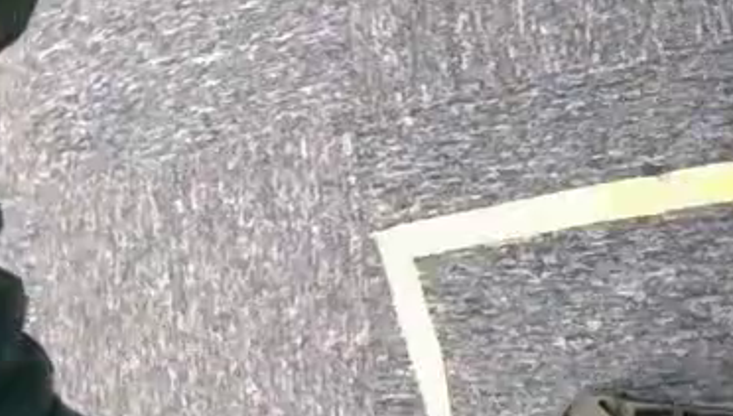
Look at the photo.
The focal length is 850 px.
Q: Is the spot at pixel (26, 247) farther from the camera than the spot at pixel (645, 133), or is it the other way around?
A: The spot at pixel (26, 247).
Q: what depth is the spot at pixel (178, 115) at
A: 17.1 in.
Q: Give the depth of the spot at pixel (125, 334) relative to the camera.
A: 17.6 in.
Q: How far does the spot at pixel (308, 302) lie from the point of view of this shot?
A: 14.9 in.
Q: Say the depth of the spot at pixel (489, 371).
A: 12.6 in.
